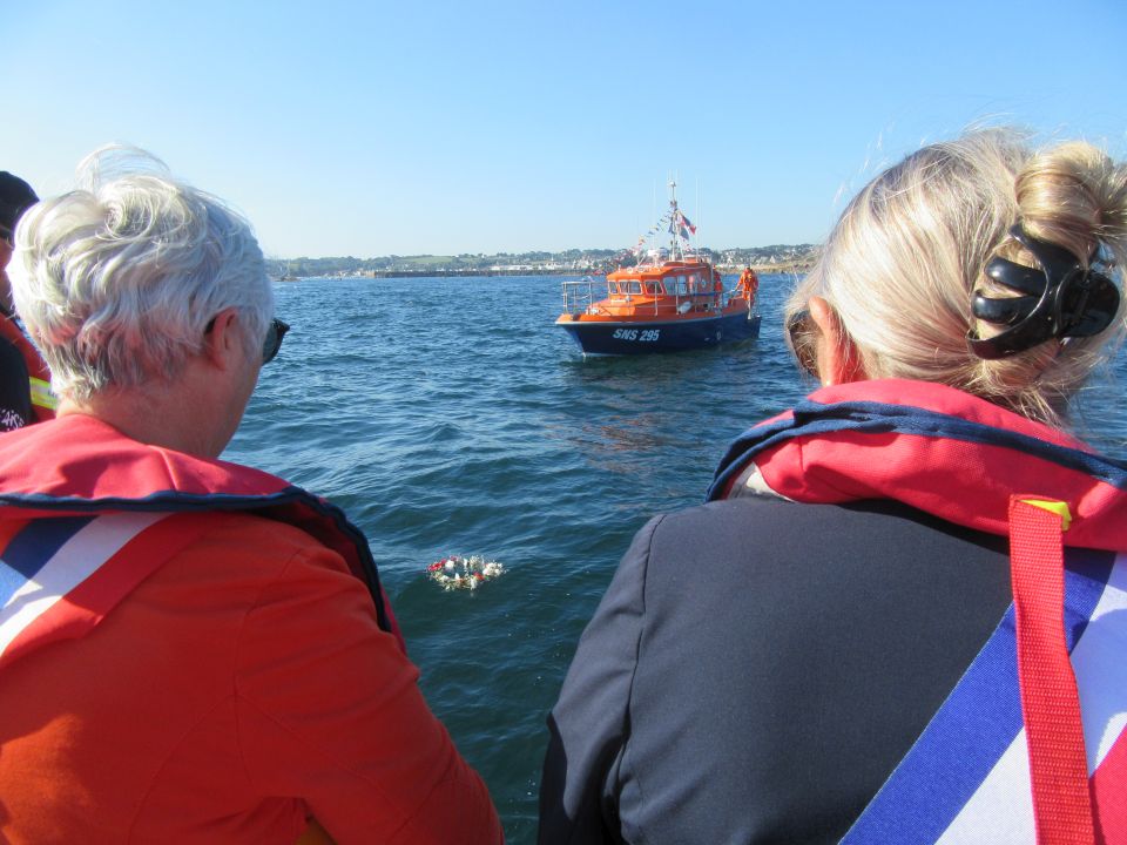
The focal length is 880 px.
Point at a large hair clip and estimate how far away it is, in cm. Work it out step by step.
Pixel: (1043, 299)
Edges: (967, 332), (1109, 279)
Size in pixels = √((1109 − 967)² + (332 − 279)²) = 152 px
True size ≈ 9.8 cm
Depth = focal length × true size ÷ size in pixels = 880 × 9.8 ÷ 152 = 56.7 cm
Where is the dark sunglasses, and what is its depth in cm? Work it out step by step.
Pixel: (270, 339)
Edges: (204, 328), (281, 340)
Size in pixels = √((281 − 204)² + (340 − 328)²) = 78 px
True size ≈ 7.1 cm
Depth = focal length × true size ÷ size in pixels = 880 × 7.1 ÷ 78 = 80.1 cm
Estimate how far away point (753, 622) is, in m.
0.56
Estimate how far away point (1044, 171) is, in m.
0.58
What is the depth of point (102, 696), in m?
0.58
